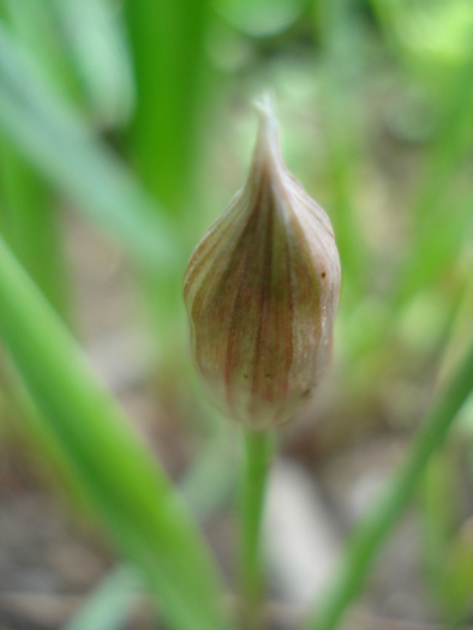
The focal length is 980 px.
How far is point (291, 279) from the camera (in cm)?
5.8
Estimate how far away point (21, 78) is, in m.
0.09
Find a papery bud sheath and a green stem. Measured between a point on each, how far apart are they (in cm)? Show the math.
Papery bud sheath: pixel (263, 292), depth ≈ 5.9 cm
Green stem: pixel (253, 521), depth ≈ 7.8 cm
Difference across the image ≈ 1.8 cm
Depth difference = 7.8 - 5.9 = 1.9 cm
Distance = sqrt(difference across the image^2 + depth difference^2) = sqrt(1.8^2 + 1.9^2) = 2.6 cm
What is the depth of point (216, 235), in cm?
5.9
